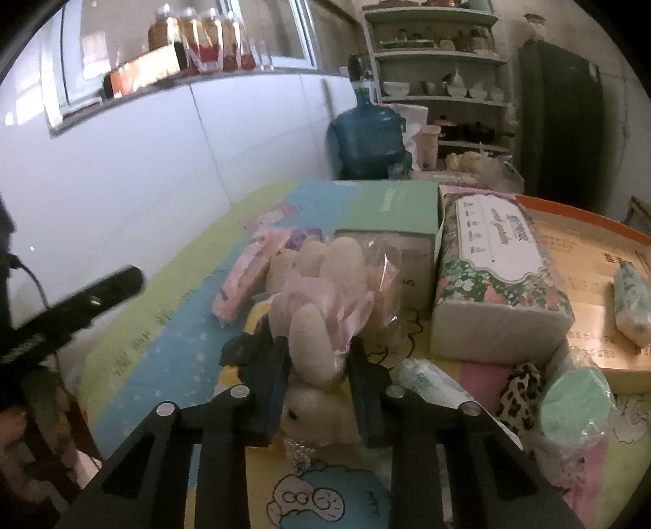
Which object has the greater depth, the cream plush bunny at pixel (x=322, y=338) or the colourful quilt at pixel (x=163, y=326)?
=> The colourful quilt
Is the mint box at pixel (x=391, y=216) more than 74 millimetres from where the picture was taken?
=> Yes
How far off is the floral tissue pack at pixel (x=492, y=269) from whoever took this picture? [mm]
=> 110 millimetres
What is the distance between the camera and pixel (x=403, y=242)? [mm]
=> 140 millimetres
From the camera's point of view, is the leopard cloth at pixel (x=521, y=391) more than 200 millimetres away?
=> No
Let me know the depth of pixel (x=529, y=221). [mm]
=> 139 millimetres
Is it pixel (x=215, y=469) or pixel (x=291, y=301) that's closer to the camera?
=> Pixel (x=215, y=469)
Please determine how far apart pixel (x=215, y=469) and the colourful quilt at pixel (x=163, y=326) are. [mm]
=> 225 millimetres
